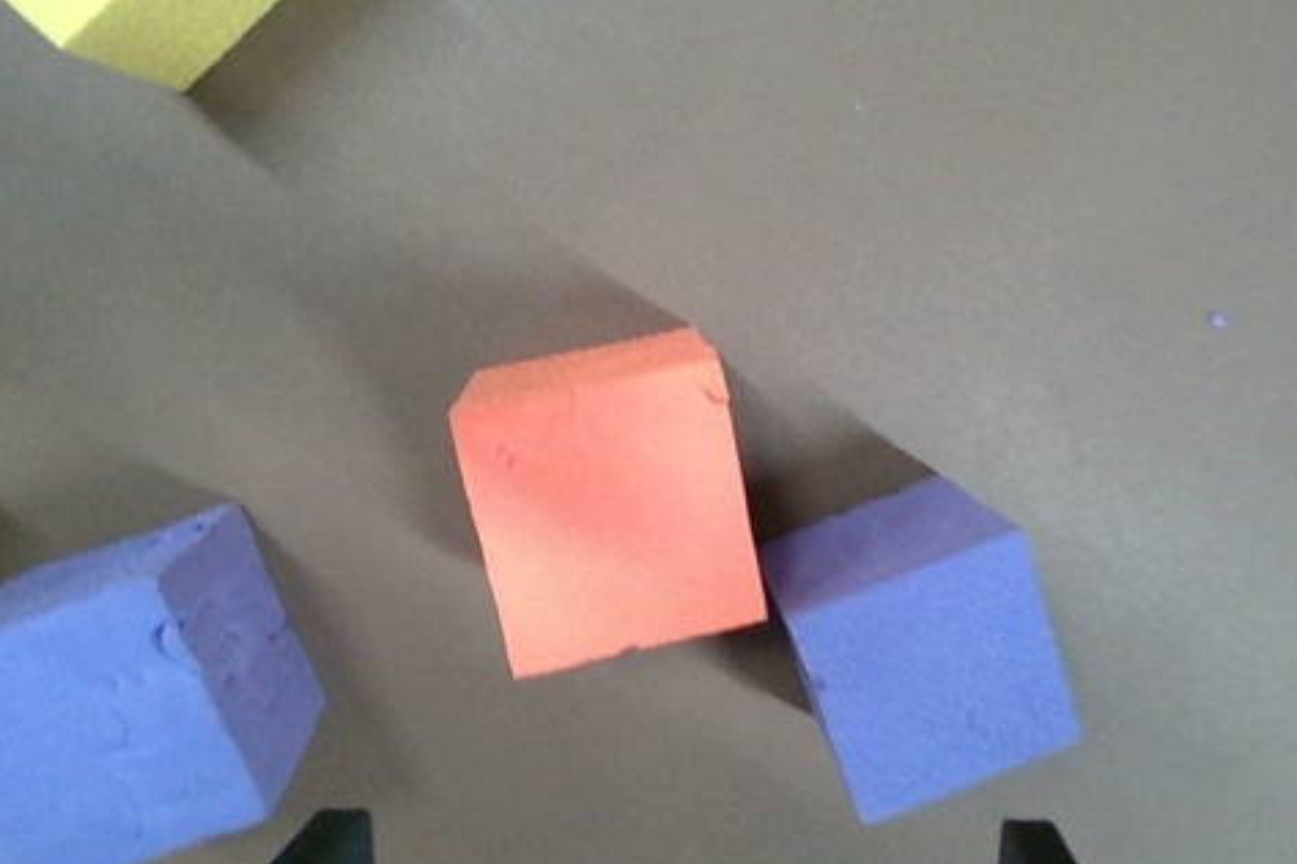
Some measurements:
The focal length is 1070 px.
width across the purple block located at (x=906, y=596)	6 cm
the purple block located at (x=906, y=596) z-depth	25 cm
